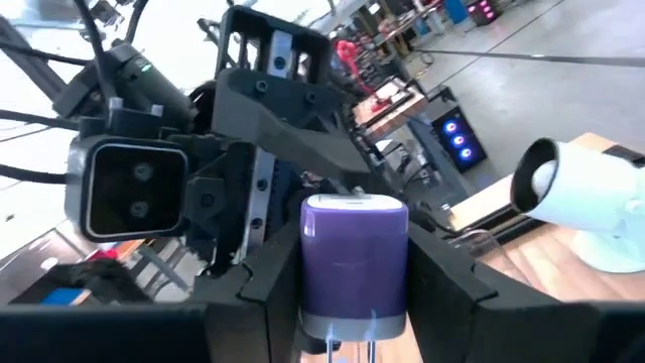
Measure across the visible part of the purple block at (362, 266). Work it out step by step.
Real span ≈ 2.8 cm
Endpoints: (303, 266), (407, 267)
Span in pixels = √((407 − 303)² + (267 − 266)²) = 104 px
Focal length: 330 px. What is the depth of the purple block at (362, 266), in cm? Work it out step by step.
Distance = focal length × real span / span in pixels = 330 × 2.8 / 104 = 8.9 cm
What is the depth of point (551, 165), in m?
0.431
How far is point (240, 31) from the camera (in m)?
0.161
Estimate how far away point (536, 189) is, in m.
0.452
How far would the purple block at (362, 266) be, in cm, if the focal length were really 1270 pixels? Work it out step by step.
Distance = focal length × real span / span in pixels = 1270 × 2.8 / 104 = 34.2 cm
